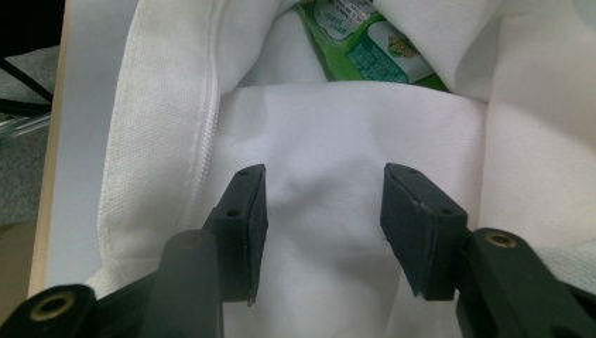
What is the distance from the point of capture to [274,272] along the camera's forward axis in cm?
12.4

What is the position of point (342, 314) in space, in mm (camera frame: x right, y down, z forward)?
(19, 61, 127)

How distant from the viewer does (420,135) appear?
0.433ft

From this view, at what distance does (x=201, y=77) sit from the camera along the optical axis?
0.393 feet

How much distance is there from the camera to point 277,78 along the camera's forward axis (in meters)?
0.190

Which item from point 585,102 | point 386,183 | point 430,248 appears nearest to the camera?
point 430,248

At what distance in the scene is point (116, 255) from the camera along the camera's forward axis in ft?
0.291

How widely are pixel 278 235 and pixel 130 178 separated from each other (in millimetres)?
65

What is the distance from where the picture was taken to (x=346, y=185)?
124 millimetres

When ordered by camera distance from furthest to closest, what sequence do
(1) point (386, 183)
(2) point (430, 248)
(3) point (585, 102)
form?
(3) point (585, 102) > (1) point (386, 183) > (2) point (430, 248)

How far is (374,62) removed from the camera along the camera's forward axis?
176mm

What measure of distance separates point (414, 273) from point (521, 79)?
11.0 cm

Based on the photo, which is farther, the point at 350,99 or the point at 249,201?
the point at 350,99

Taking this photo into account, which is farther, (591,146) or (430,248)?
(591,146)

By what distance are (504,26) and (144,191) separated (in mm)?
166

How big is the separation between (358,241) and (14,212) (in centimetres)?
127.6

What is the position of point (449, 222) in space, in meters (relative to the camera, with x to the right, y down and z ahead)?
(0.034, 0.012, 0.069)

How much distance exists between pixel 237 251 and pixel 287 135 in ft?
0.265

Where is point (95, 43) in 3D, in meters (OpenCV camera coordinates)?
(-0.163, -0.101, 0.245)

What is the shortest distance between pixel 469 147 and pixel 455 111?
2.0 cm

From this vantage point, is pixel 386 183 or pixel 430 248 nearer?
pixel 430 248

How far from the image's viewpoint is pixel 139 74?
0.366 feet

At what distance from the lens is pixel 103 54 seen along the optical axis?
0.776ft
